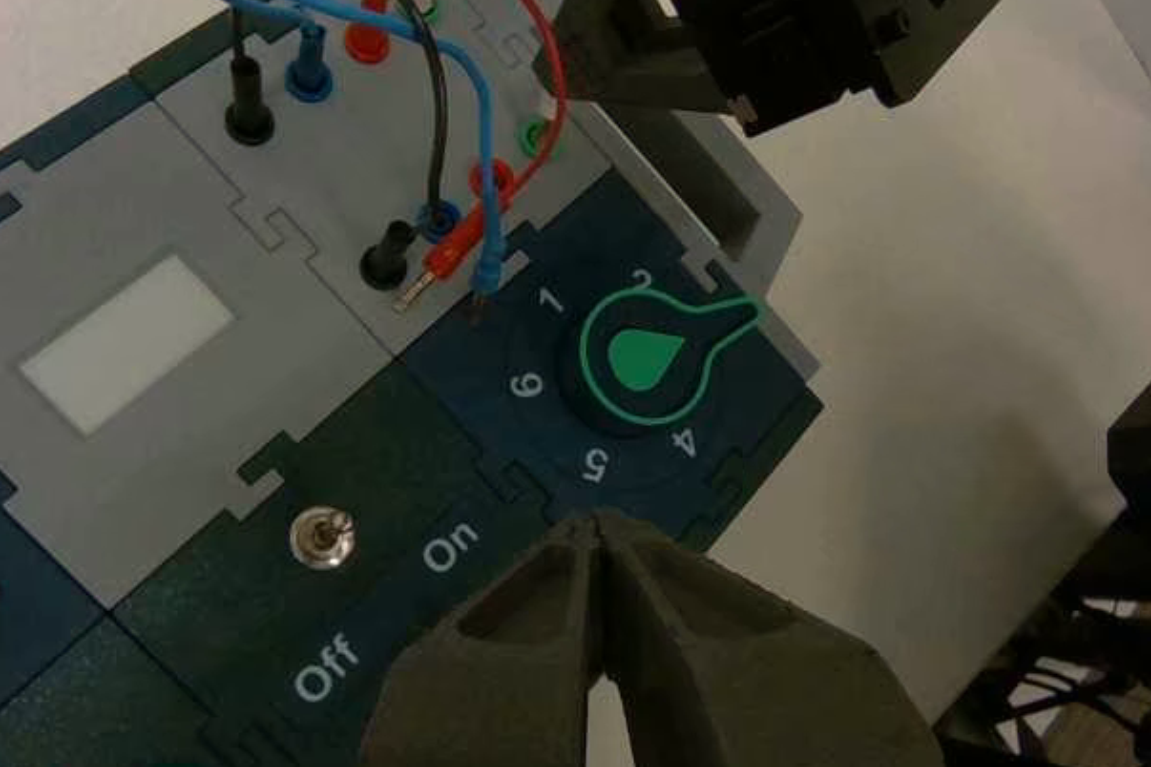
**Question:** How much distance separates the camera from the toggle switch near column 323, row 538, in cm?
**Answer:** Approximately 22.3 cm

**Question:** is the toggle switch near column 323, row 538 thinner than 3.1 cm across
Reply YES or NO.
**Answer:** YES

